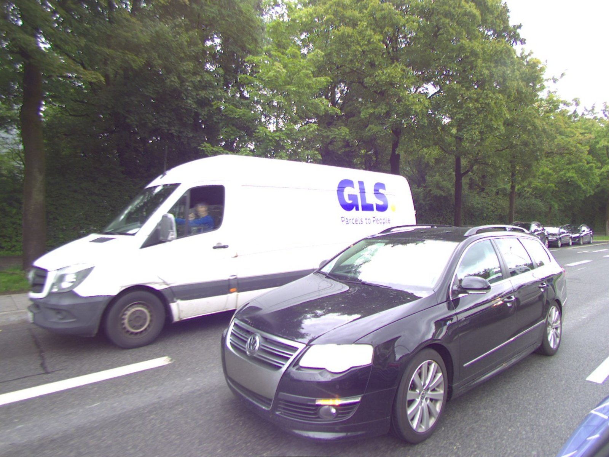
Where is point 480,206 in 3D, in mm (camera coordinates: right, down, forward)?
(16038, -1954, 34705)

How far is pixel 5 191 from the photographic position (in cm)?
1281

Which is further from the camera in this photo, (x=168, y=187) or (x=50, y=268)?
(x=168, y=187)

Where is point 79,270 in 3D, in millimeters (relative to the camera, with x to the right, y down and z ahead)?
(-2658, 472, 4431)

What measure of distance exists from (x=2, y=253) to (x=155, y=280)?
37.2 ft

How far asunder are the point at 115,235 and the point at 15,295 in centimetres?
417

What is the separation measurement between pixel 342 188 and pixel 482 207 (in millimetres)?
32744

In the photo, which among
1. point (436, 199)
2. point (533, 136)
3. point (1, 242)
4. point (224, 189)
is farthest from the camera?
point (436, 199)

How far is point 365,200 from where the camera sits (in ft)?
24.8

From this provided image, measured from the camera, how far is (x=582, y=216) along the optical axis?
1915 inches

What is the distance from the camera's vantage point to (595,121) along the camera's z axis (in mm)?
35001

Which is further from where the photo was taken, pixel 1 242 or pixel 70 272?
pixel 1 242

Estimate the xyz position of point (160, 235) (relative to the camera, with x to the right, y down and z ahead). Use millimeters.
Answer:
(-1865, 84, 4851)

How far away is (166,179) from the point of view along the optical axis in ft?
19.0

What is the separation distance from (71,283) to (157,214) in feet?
4.16

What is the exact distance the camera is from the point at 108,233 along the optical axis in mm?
5248

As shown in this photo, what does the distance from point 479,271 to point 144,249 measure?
3920 millimetres

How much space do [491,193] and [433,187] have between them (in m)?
12.0

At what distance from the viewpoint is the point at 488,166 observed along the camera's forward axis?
63.4 ft

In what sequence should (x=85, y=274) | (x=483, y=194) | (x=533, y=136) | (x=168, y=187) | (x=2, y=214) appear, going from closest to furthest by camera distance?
(x=85, y=274) → (x=168, y=187) → (x=2, y=214) → (x=533, y=136) → (x=483, y=194)

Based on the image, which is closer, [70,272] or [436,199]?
[70,272]

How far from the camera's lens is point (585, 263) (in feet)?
45.9

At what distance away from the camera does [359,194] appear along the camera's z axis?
24.5ft
